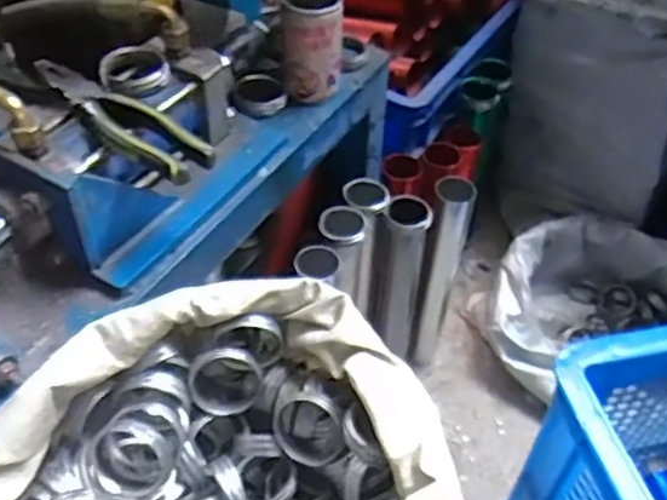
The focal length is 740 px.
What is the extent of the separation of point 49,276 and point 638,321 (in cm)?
92.2

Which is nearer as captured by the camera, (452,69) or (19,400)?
(19,400)

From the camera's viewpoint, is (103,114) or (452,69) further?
(452,69)

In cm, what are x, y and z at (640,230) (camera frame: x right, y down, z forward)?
(49.6, -3.1, 117.0)

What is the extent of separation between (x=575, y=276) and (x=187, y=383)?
0.841m

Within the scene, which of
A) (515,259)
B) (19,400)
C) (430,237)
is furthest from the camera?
(515,259)

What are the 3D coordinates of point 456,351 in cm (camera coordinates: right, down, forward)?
(19.8, 16.3, 117.4)

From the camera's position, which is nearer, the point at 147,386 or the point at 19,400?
the point at 19,400

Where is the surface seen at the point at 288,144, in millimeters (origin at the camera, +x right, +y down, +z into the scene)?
(-45, -107, 753)

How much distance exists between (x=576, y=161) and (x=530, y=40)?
0.211m

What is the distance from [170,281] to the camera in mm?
643

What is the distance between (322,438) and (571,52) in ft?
2.582

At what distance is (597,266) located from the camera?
1205 millimetres

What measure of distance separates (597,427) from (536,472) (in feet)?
0.488

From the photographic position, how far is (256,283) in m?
0.573

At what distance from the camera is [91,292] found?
0.613m

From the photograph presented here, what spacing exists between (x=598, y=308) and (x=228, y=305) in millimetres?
821

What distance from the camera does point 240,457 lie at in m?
0.596

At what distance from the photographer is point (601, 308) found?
1199 mm

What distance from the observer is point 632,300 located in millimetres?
1174

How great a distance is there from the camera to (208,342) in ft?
1.984

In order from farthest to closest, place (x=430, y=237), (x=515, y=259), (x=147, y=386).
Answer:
(x=515, y=259) > (x=430, y=237) > (x=147, y=386)

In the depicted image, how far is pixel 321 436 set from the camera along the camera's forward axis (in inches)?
22.42
